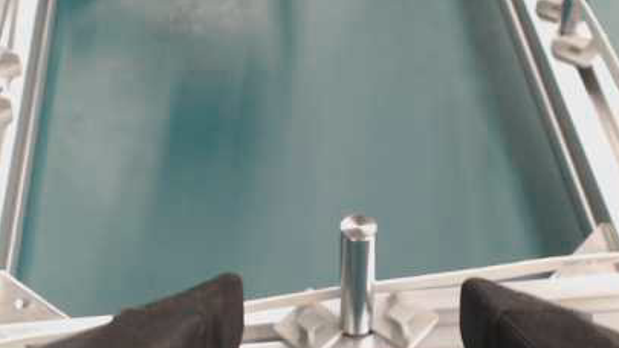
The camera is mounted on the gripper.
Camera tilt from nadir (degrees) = 47
